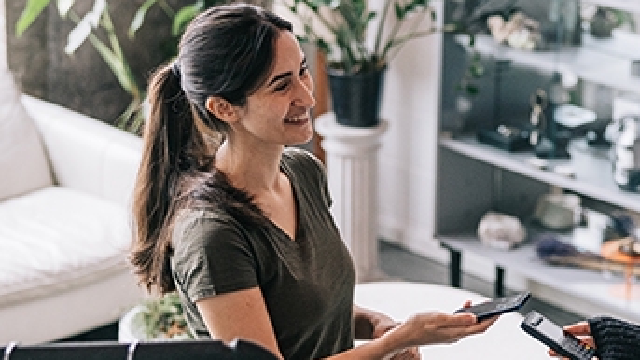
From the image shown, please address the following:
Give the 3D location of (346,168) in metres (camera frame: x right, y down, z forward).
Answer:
(0.08, -0.04, 4.99)

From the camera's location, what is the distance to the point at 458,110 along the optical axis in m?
4.77

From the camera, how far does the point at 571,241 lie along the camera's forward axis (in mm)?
4721

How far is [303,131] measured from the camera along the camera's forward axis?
89.2 inches

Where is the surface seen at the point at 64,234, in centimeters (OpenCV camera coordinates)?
(-74, 16, 456)

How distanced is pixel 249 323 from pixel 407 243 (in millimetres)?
3377

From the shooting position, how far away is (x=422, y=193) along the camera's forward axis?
17.6 ft

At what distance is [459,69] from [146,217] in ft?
8.28

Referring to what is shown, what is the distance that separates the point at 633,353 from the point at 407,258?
3173 millimetres

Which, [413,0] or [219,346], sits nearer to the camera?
[219,346]

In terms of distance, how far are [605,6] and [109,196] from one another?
162 cm

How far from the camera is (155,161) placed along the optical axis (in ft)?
7.64

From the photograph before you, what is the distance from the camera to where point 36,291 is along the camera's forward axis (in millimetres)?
4341

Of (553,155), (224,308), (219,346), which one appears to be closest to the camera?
(219,346)

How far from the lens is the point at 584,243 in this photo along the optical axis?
468 cm

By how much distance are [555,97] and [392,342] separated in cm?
251

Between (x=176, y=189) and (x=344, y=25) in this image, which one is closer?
(x=176, y=189)

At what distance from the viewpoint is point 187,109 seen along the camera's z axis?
2.33 m

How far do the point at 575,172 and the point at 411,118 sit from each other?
35.9 inches

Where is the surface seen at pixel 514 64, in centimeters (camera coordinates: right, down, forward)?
(58, -35, 464)

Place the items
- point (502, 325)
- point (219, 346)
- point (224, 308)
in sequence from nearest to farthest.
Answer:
point (219, 346) → point (224, 308) → point (502, 325)

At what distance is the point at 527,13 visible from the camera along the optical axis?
452 cm

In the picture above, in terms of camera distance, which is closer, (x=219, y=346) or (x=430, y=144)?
(x=219, y=346)
